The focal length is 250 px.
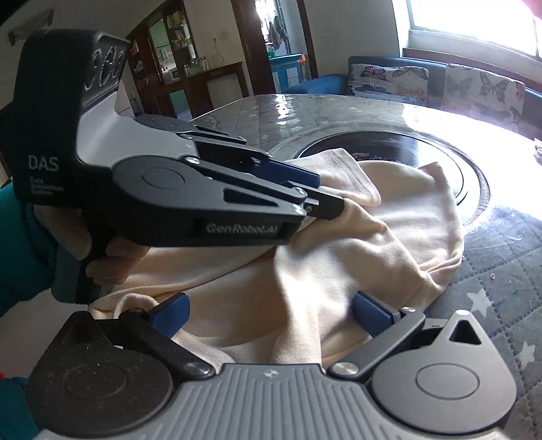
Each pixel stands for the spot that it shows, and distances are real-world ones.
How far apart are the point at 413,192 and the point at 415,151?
0.417 feet

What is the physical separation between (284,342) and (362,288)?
58mm

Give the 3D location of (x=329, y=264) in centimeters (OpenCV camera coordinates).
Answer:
(3.5, 1.8, 15.1)

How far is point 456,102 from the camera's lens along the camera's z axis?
1.146 meters

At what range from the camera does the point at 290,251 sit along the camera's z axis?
162 millimetres

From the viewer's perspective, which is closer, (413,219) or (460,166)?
(413,219)

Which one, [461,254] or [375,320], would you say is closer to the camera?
[375,320]

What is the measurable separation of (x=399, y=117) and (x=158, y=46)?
497.8cm

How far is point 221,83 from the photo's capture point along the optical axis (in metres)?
2.670

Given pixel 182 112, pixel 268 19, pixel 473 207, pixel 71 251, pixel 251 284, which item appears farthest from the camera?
pixel 182 112

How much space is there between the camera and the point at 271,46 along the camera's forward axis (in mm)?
3121

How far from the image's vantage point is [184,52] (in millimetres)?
2832

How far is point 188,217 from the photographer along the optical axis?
0.086 m

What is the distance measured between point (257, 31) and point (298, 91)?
155.7 centimetres

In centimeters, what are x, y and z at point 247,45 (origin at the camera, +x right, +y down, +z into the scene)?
(-25.8, -204.6, 214.0)

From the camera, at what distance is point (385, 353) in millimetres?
63

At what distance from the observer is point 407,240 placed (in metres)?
0.189
